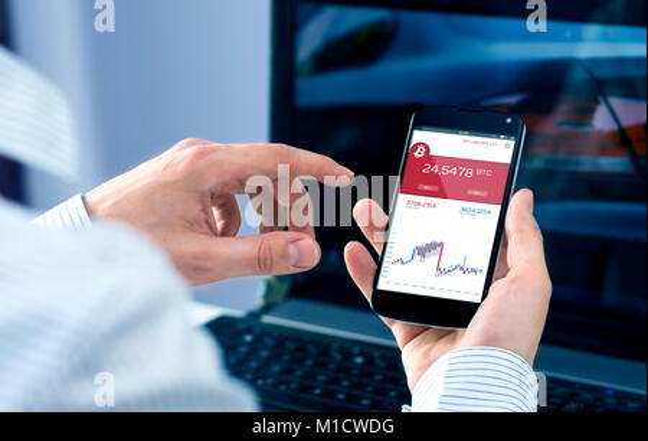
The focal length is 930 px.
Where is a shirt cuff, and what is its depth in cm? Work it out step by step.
Location: (477, 384)
Edges: (415, 388), (536, 379)
Apparent size = √((536 − 415)² + (388 − 379)²) = 121 px
Physical size ≈ 6.3 cm
Distance = focal length × physical size ÷ apparent size = 930 × 6.3 ÷ 121 = 48.4 cm
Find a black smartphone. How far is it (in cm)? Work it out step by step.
Location: (447, 216)
Edges: (418, 323), (478, 110)
Apparent size = √((478 − 418)² + (323 − 110)²) = 221 px
Physical size ≈ 14.2 cm
Distance = focal length × physical size ÷ apparent size = 930 × 14.2 ÷ 221 = 59.8 cm
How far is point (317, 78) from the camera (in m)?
0.77
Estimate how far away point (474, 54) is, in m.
0.71
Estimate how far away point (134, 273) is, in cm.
33.8
